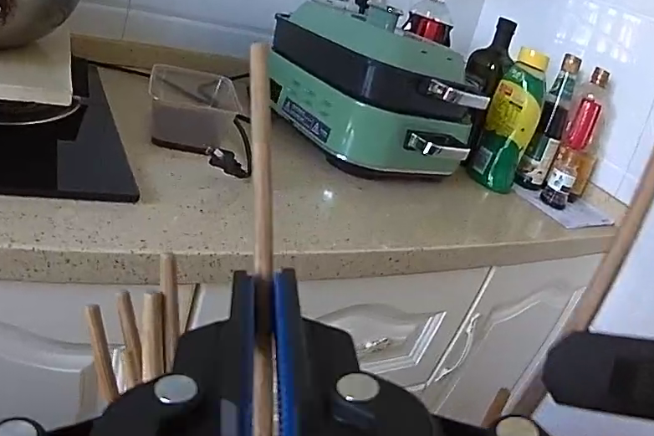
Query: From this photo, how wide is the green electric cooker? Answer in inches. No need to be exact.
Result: 7 in.
